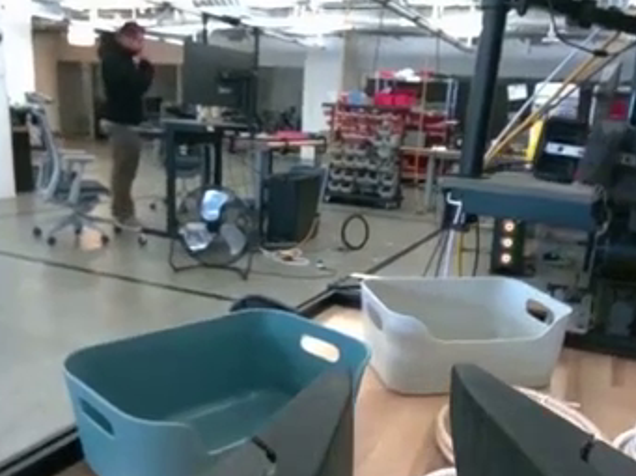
what's the forward distance to the teal bin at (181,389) from the fingertips along the approach axis about 33.5 centimeters
left or right for the teal bin left
In camera terms, does the TCP go up or down to point at the teal bin? down
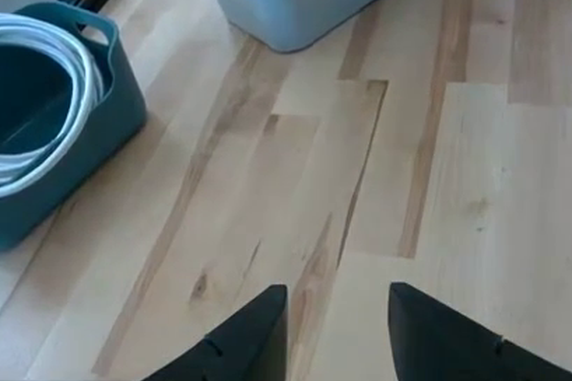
what's the forward distance to the teal bin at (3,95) from the fingertips along the approach axis about 32.6 centimeters
left or right for the teal bin left
In camera terms, does the TCP go up or down to point at the teal bin? up
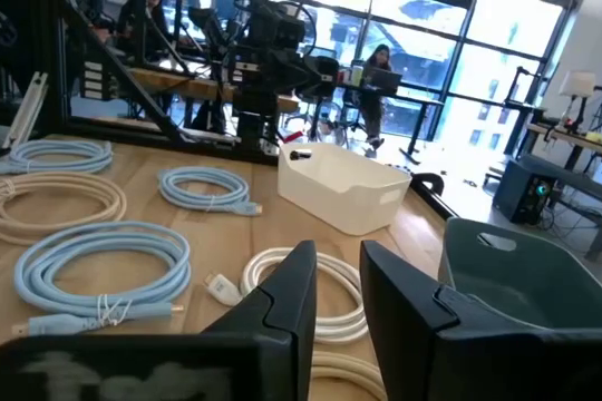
what's the forward distance to the plug at (222,289) from the fingertips along the approach axis about 20.2 centimeters
left or right for the plug at (222,289) left
In camera terms, does the TCP go up or down to point at the teal bin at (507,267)? down
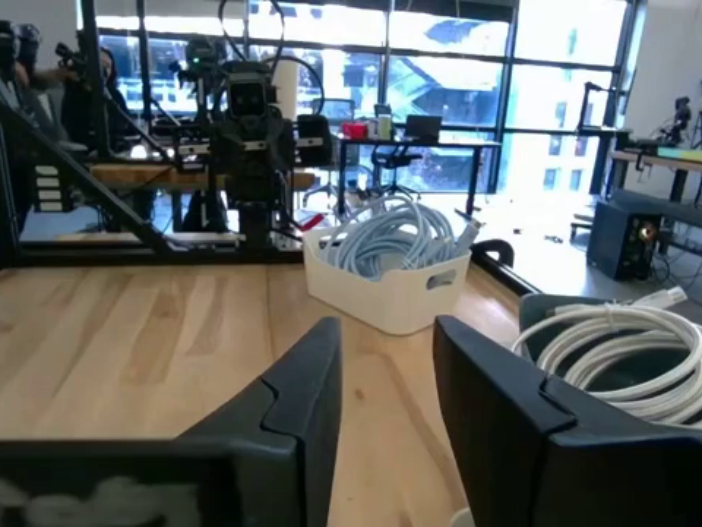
what's the forward distance to the teal bin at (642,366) from the fingertips along the approach axis about 25.7 centimeters
left or right for the teal bin right
In camera terms, does the TCP go up or down to point at the teal bin? down
